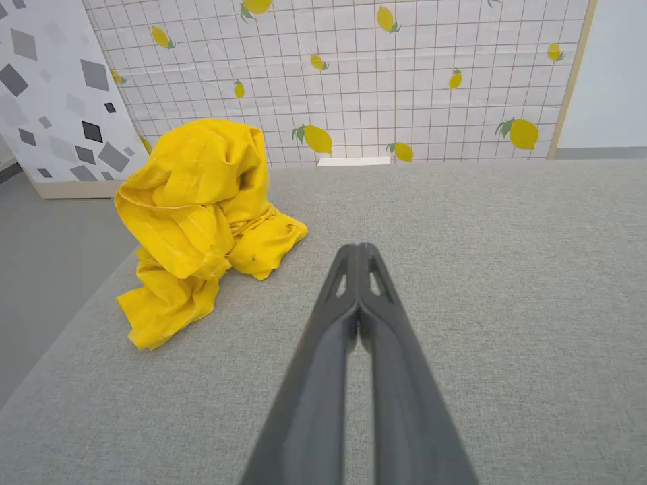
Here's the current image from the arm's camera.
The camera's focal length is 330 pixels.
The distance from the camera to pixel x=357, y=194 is 39.9 cm.
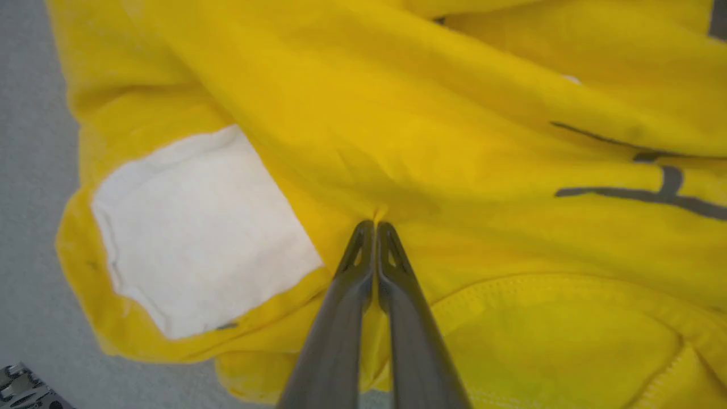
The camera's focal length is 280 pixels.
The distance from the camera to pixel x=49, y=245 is 12.0 cm.
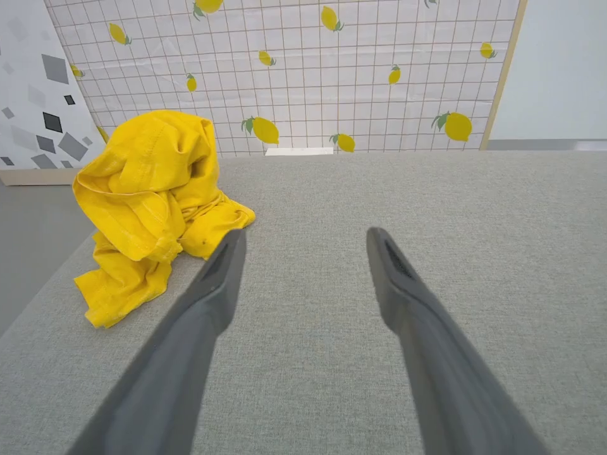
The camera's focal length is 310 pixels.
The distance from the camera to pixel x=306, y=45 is 79.6 cm.
